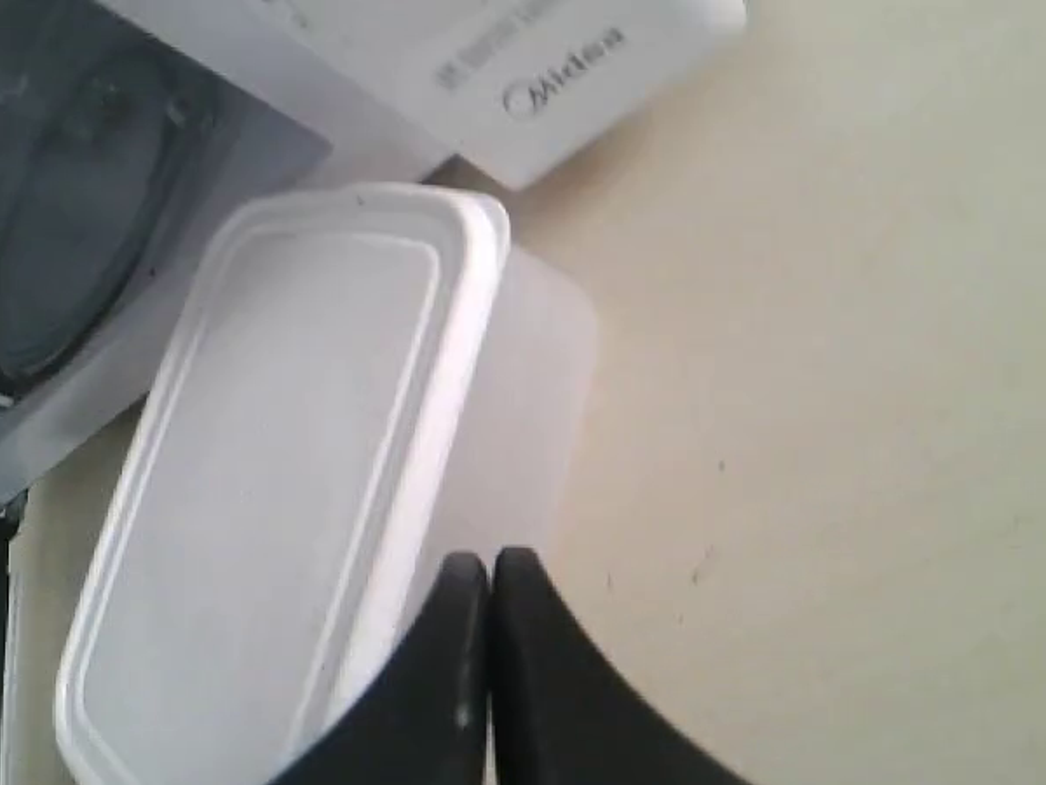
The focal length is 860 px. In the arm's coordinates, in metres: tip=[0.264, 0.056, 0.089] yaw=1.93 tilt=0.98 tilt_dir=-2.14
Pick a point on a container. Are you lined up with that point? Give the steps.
Container: pixel (265, 505)
Spot straight below the gripper: (776, 657)
Gap right in the image ≈ -0.106 m
Gap up in the image ≈ 0.038 m
Image right, in the arm's axes = (cos(yaw), sin(yaw)) = (cos(1.93), sin(1.93)) = (-0.352, 0.936)
Image up, in the arm's axes = (-sin(yaw), cos(yaw)) = (-0.936, -0.352)
Move = gap right × image right + gap up × image up = -0.106 × (-0.352, 0.936) + 0.038 × (-0.936, -0.352) = (0.002, -0.113) m
New position = tip + move = (0.264, 0.056) + (0.002, -0.113) = (0.266, -0.057) m
Length of the move = √(0.002² + (-0.113)²) = 0.113 m
Lined up (within 0.02 m)? 0.113 ≥ 0.02, so no
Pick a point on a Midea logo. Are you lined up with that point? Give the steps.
Midea logo: pixel (544, 70)
Spot straight below the gripper: (776, 657)
Gap right in the image ≈ -0.024 m
Gap up in the image ≈ 0.140 m
Image right, in the arm's axes = (cos(yaw), sin(yaw)) = (cos(1.93), sin(1.93)) = (-0.352, 0.936)
Image up, in the arm's axes = (-sin(yaw), cos(yaw)) = (-0.936, -0.352)
Move = gap right × image right + gap up × image up = -0.024 × (-0.352, 0.936) + 0.140 × (-0.936, -0.352) = (-0.123, -0.072) m
New position = tip + move = (0.264, 0.056) + (-0.123, -0.072) = (0.141, -0.016) m
Length of the move = √((-0.123)² + (-0.072)²) = 0.143 m
Lined up (within 0.02 m)? 0.143 ≥ 0.02, so no
